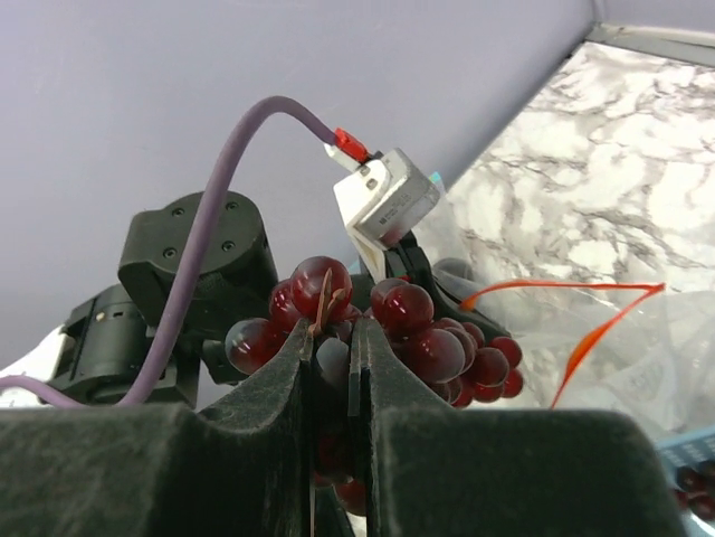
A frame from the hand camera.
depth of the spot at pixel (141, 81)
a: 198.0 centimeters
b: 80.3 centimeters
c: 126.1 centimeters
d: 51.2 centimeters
d

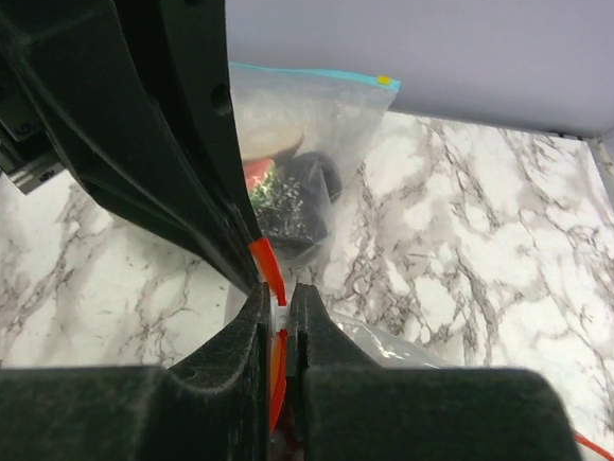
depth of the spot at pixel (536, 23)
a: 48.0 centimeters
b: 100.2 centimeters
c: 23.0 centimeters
a

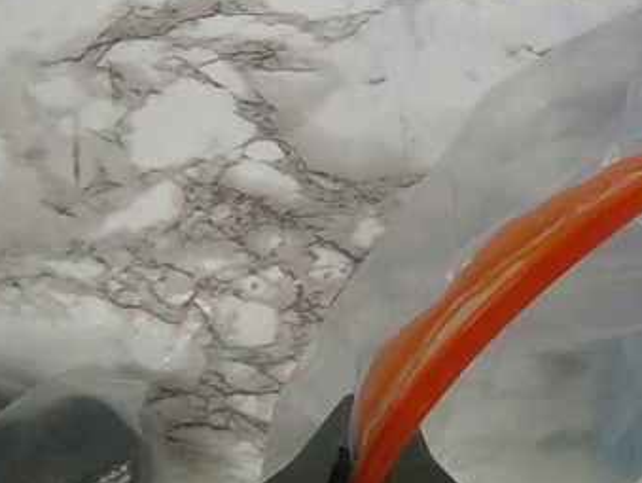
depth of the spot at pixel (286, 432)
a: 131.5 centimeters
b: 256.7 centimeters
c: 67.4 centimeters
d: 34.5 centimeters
d

